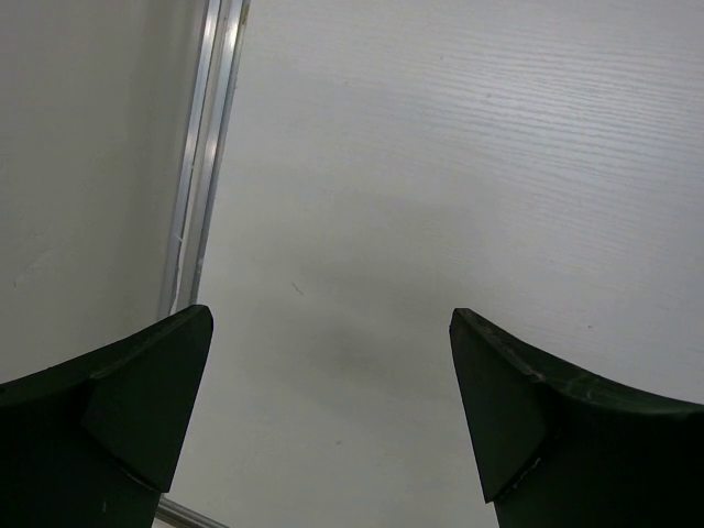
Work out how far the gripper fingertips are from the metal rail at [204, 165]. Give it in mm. 265 millimeters.
